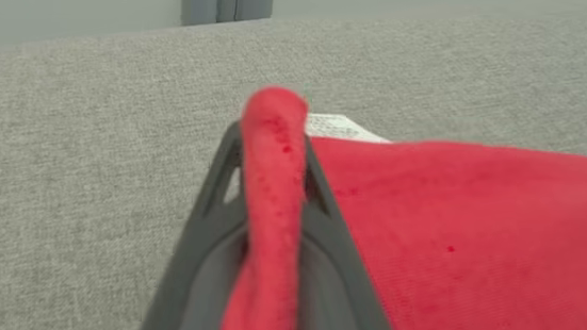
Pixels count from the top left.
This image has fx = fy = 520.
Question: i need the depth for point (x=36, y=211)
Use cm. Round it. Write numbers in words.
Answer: Sixteen centimetres.

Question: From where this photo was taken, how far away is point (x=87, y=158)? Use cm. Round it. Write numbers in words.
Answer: Eighteen centimetres.

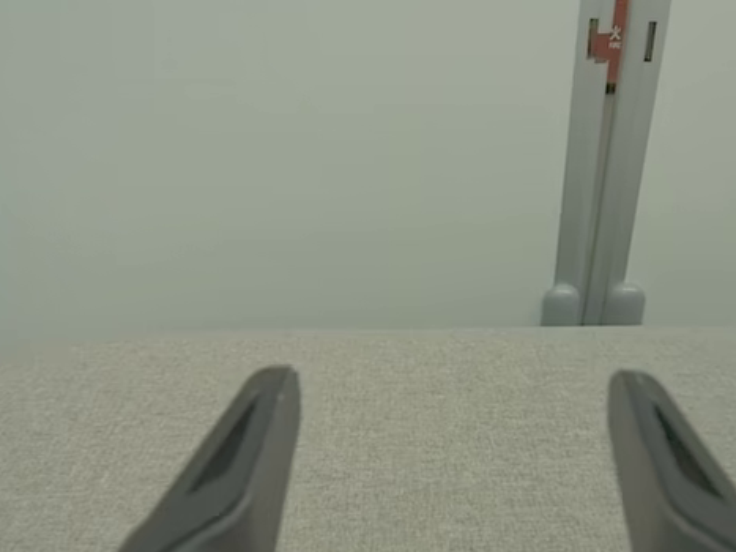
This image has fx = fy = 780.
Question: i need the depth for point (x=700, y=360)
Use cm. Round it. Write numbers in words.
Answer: Forty-two centimetres.

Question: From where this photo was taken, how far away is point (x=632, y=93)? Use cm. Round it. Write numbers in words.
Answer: Seventy-two centimetres.

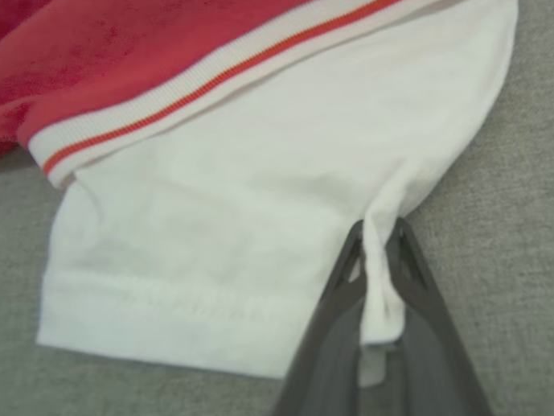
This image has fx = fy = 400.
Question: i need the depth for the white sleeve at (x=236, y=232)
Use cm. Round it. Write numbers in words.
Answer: Eleven centimetres.

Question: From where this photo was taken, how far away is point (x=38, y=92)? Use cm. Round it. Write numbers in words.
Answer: Fifteen centimetres.

